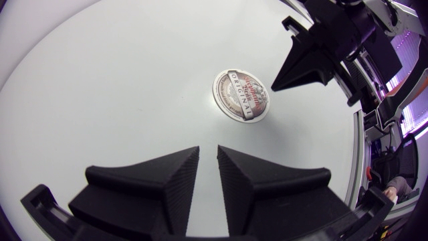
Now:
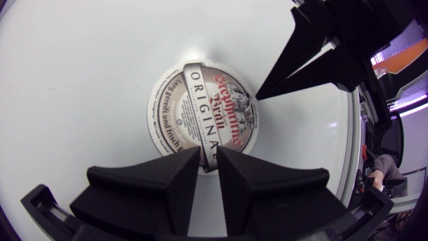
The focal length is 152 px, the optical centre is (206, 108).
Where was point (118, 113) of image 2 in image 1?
[191, 131]
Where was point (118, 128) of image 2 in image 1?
[191, 140]
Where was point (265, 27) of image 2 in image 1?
hidden
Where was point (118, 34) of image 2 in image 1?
[188, 83]
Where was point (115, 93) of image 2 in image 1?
[190, 120]
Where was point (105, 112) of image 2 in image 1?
[183, 130]
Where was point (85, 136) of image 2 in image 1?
[168, 142]
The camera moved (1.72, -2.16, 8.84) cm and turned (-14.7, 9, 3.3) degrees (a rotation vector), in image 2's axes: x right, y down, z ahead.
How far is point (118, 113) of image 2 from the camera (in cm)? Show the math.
In image 1: (191, 131)
Lens distortion: too large to triangulate
Depth by eye ~ 10.0 cm
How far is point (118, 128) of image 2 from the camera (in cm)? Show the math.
In image 1: (191, 140)
Lens distortion: too large to triangulate
Depth by eye ~ 9.7 cm
